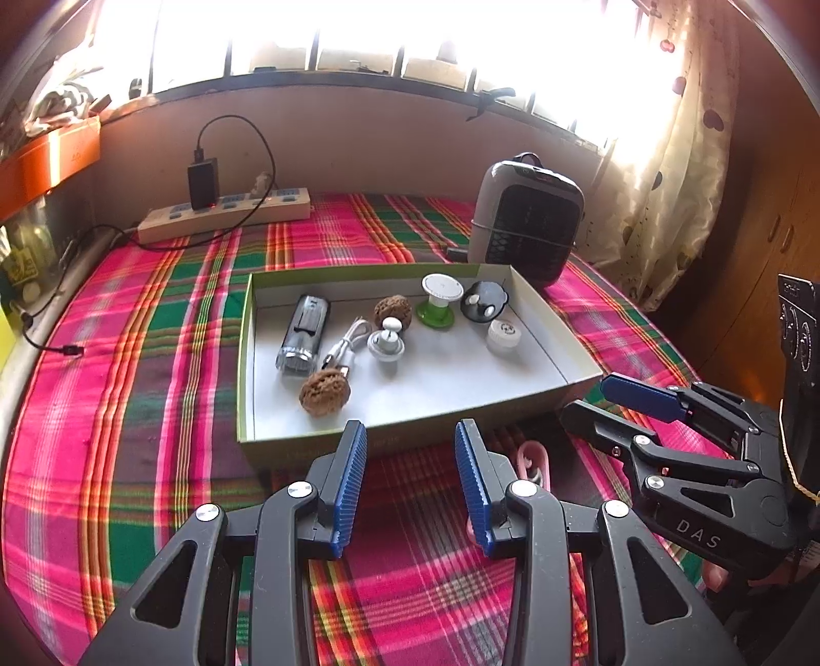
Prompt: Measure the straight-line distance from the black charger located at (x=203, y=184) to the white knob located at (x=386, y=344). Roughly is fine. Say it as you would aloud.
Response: thirty-five centimetres

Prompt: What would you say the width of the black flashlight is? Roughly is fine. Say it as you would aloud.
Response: two centimetres

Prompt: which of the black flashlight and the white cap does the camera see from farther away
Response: the white cap

